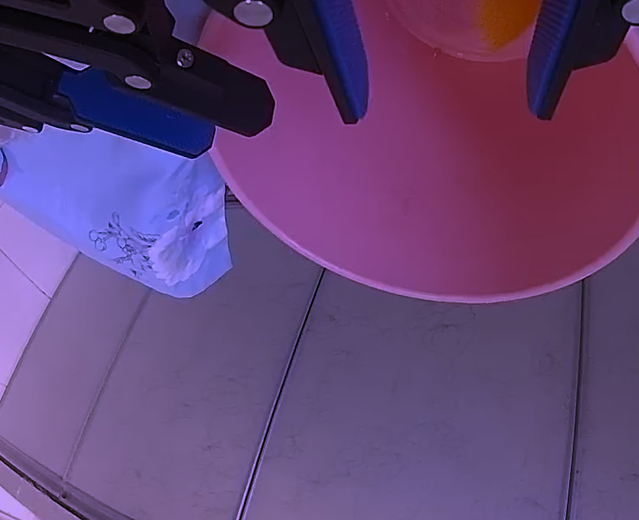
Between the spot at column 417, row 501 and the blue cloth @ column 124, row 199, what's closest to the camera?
the blue cloth @ column 124, row 199
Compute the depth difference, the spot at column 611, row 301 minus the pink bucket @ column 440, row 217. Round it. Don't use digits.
nine inches
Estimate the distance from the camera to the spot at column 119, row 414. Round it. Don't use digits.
thirty-two inches
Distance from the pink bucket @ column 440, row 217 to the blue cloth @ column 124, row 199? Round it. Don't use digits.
nine inches
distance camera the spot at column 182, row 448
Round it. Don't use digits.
twenty-eight inches
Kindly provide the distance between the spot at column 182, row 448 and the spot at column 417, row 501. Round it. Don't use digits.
fifteen inches
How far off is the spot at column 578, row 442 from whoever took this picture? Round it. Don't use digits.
nineteen inches
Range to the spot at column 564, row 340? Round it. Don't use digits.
twenty-two inches
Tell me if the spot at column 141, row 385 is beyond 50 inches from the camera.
no
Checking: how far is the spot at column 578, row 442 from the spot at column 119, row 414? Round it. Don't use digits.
twenty-eight inches
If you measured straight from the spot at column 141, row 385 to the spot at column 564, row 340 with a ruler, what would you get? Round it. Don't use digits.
twenty-seven inches
